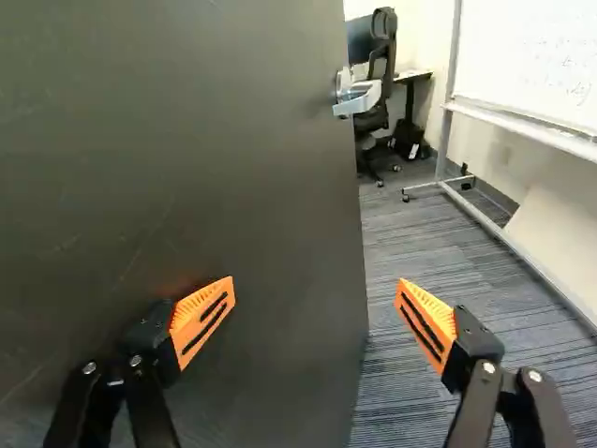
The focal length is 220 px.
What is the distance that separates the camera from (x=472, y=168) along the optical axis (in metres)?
1.730

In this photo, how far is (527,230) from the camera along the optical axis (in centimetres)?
110.7

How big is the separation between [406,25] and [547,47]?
6.791ft

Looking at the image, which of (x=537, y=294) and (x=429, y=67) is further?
(x=429, y=67)

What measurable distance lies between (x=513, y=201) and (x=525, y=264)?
1.563ft

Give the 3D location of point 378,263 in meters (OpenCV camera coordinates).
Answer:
(0.496, 0.246, 1.360)

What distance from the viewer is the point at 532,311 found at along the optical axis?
3.035 feet

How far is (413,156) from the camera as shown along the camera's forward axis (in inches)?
91.78

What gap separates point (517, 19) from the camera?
858mm

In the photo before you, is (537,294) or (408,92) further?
(408,92)

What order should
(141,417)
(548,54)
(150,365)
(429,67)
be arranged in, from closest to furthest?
1. (141,417)
2. (150,365)
3. (548,54)
4. (429,67)

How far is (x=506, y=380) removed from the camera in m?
0.093

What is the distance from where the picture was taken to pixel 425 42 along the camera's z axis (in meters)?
2.101

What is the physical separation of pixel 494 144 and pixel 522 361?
53.13 inches

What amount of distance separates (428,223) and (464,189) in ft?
1.781

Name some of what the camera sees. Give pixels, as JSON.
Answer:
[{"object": "lever handle", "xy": [359, 97]}]

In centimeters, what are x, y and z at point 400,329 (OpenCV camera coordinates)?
(48.2, 49.6, 100.9)

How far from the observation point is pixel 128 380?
9.5cm
